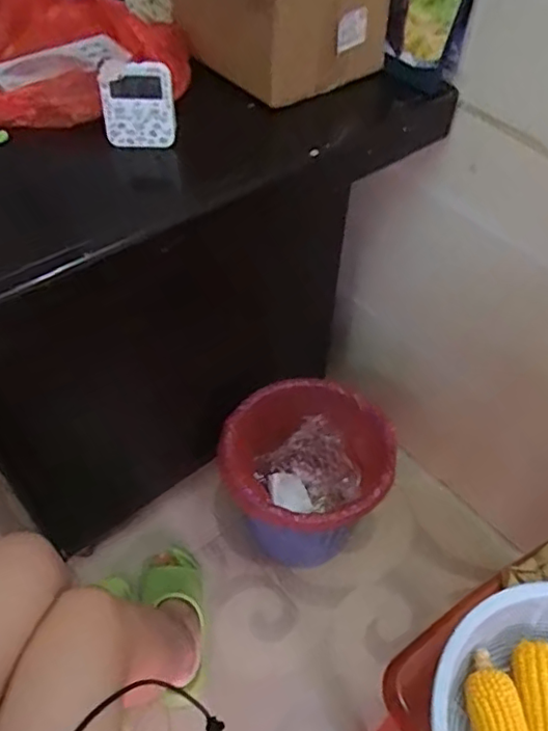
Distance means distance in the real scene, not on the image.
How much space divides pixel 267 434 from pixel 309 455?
8.5 centimetres

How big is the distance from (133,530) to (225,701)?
0.369 m

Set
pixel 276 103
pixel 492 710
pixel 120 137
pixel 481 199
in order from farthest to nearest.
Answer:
pixel 481 199 → pixel 276 103 → pixel 120 137 → pixel 492 710

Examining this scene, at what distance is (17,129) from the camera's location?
0.711 metres

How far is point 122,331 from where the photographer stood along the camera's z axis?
28.84 inches

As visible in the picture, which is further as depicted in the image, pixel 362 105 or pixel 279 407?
pixel 279 407

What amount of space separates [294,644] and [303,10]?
3.134ft

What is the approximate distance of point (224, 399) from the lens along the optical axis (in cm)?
100.3

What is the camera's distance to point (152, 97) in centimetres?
67.9

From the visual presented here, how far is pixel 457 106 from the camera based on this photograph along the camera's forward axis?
831 mm

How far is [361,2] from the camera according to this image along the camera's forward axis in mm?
730

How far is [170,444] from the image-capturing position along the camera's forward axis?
0.994 metres

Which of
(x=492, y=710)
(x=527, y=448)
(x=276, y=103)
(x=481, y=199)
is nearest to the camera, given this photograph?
(x=492, y=710)

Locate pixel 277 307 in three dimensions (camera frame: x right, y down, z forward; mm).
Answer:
(6, -82, 908)

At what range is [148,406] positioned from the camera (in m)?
0.897

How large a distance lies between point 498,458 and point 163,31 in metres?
0.840

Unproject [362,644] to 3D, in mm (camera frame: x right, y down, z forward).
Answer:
(154, 485, 1049)

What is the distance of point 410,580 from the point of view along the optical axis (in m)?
1.090

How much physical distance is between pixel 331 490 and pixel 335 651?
28.0cm

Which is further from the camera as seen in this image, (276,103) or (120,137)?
(276,103)

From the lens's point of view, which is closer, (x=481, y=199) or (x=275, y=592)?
(x=481, y=199)

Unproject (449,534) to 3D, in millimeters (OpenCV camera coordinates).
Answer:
(321, 309, 1109)

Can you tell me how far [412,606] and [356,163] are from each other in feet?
2.430
